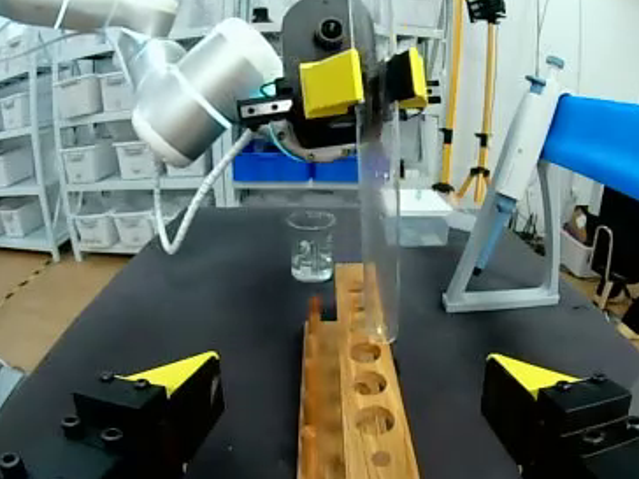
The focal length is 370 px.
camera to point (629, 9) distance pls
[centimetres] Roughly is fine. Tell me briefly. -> Seen from the camera, point (629, 9) lies at a depth of 178 cm.
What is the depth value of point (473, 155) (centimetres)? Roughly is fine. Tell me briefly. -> The camera is separated from point (473, 155) by 235 cm.
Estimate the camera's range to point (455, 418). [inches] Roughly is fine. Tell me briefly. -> Point (455, 418) appears at a camera distance of 11 in.
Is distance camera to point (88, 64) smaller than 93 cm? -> No.
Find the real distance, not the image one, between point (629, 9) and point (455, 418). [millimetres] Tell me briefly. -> The segment joining point (629, 9) and point (455, 418) has a length of 3509 mm.
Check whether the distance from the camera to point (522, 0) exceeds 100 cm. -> Yes.
